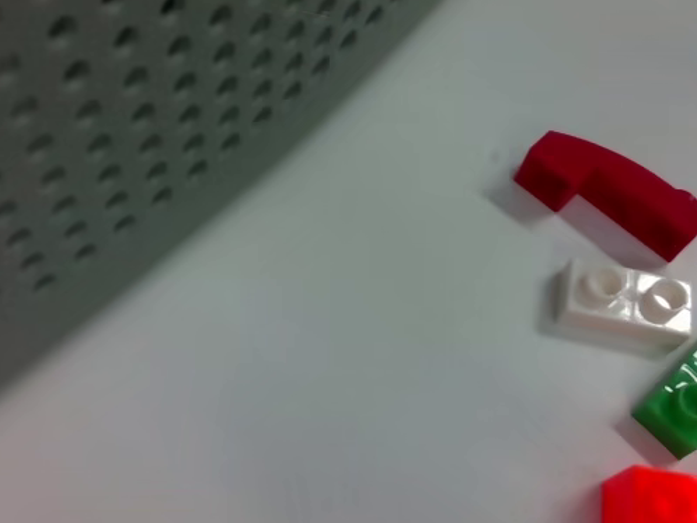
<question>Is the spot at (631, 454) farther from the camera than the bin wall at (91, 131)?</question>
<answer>yes</answer>
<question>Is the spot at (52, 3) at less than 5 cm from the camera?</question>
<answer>no</answer>
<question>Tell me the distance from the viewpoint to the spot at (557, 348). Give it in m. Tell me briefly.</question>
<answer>Along the camera's viewing axis, the spot at (557, 348) is 0.223 m out.</answer>
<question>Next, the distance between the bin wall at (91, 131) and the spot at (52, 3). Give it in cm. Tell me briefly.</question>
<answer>distance from the bin wall at (91, 131) to the spot at (52, 3) is roughly 3.1 cm</answer>
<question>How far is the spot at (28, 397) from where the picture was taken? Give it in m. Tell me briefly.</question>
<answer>Seen from the camera, the spot at (28, 397) lies at a depth of 0.205 m.</answer>
